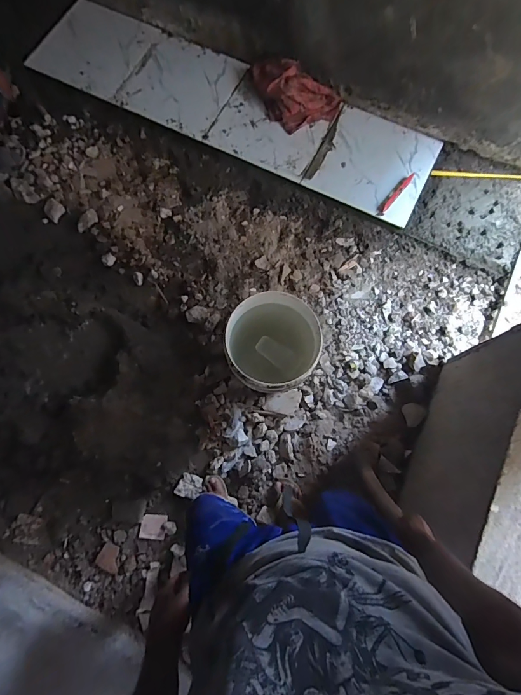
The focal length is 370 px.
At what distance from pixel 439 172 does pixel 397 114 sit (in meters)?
0.32

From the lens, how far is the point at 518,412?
85.9 cm

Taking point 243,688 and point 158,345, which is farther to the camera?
point 158,345

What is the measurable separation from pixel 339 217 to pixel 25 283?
136.9cm

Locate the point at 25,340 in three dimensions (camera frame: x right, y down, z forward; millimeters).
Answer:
(-957, -28, 1535)

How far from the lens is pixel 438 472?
1.09 meters

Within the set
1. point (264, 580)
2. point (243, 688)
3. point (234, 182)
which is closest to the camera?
point (243, 688)

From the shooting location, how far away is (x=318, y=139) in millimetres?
1681

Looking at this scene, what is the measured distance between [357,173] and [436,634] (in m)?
1.69

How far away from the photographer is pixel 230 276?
1.62 m

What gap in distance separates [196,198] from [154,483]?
126.0 cm

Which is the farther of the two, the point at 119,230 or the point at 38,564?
the point at 119,230

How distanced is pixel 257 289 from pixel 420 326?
27.72 inches

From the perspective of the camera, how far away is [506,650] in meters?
0.35

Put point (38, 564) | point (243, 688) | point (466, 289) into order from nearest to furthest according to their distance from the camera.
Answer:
point (243, 688) < point (38, 564) < point (466, 289)

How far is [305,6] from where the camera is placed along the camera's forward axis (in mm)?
1409

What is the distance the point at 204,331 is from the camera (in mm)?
1528

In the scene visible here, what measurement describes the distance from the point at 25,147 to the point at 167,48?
827 mm

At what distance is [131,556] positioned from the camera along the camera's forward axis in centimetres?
133.1

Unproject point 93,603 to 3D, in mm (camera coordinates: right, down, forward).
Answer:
(-566, 872, 1263)

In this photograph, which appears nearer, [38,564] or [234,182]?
[38,564]

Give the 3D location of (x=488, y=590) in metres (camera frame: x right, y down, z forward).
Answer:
(0.286, 0.304, 0.450)

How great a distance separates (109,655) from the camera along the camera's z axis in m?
1.07
